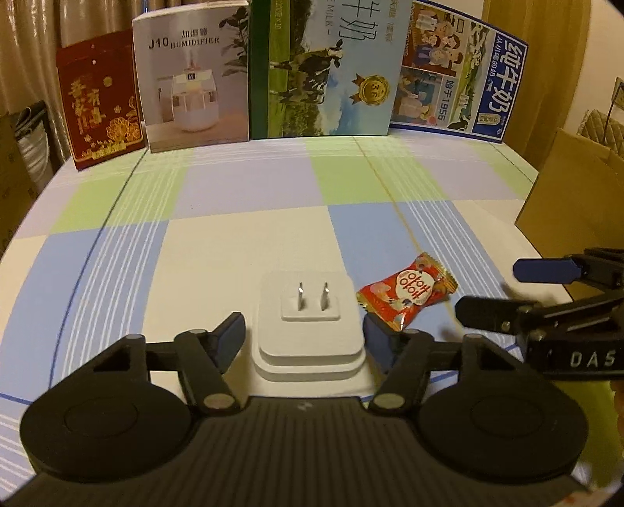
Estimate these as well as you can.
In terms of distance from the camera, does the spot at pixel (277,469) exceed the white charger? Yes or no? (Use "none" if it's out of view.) no
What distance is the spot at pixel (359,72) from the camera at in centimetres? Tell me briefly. Looks like 31.6 centimetres.
